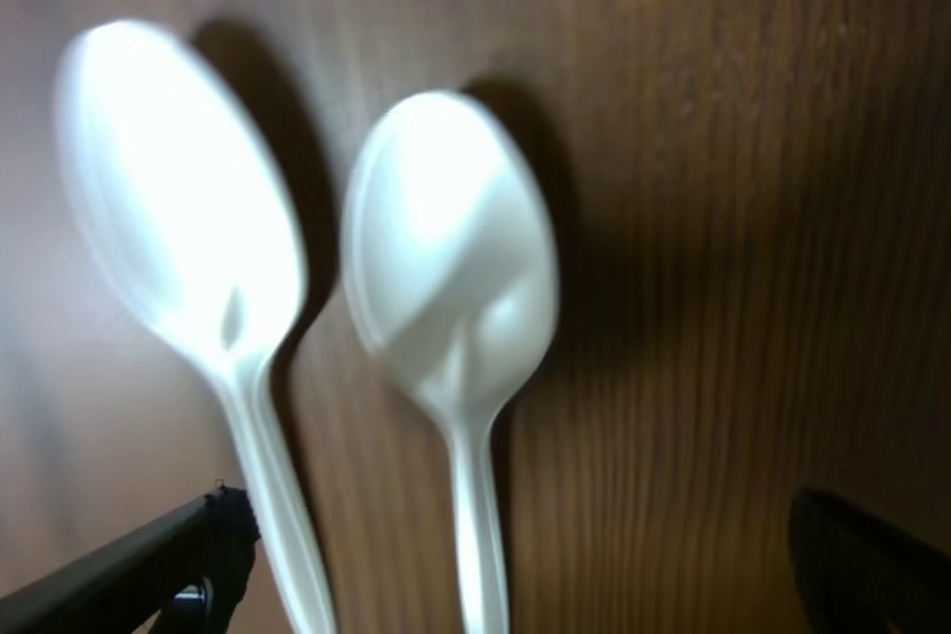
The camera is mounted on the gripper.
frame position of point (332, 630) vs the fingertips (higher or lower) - Lower
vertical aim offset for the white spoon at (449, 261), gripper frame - Up 3cm
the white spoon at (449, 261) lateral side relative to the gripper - Left
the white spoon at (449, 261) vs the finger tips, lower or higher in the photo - Higher
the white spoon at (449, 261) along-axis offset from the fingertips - 3cm
